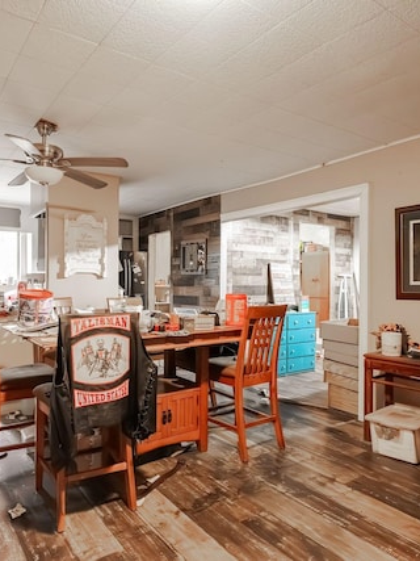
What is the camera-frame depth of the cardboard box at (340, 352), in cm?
385.0
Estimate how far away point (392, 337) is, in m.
3.209
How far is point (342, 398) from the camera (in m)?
3.828
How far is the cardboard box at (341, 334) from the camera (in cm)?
389.6
